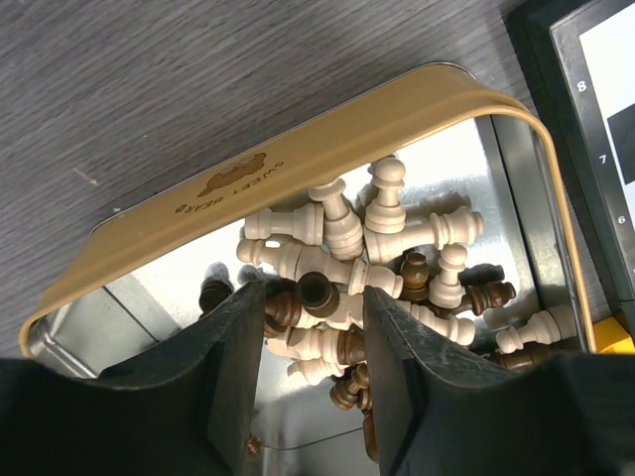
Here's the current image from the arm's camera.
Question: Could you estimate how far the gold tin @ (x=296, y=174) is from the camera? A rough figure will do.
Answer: Approximately 12 centimeters.

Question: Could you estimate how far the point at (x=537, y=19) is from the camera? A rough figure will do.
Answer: Approximately 14 centimeters.

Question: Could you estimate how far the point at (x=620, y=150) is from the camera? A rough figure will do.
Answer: Approximately 16 centimeters.

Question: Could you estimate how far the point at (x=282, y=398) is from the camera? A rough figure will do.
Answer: Approximately 25 centimeters.

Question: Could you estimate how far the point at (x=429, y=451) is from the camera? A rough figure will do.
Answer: Approximately 6 centimeters.

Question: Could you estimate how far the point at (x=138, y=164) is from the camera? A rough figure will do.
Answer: Approximately 17 centimeters.

